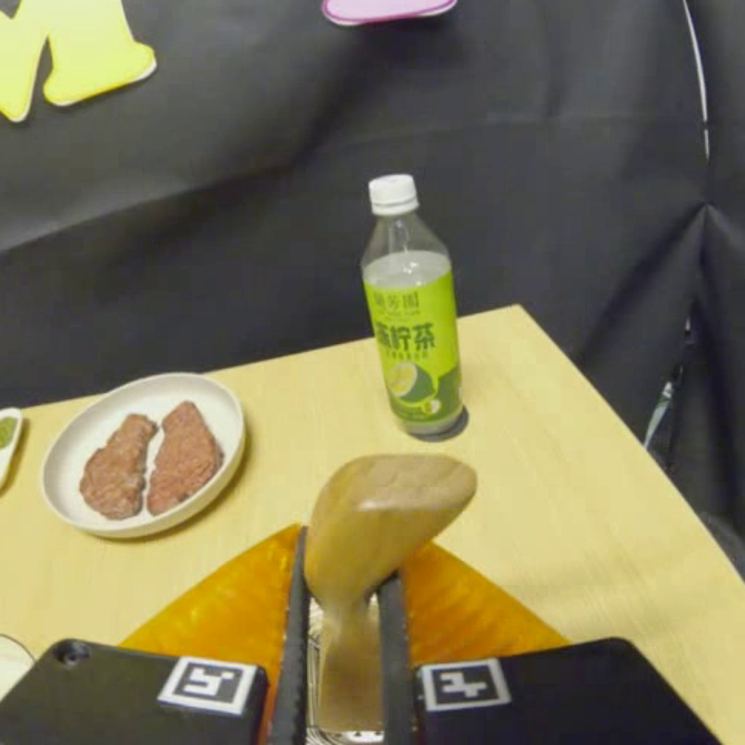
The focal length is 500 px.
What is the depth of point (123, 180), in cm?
55.9
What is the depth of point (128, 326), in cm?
65.4
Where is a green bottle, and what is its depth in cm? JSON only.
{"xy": [404, 263], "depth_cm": 32.4}
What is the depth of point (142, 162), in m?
0.552
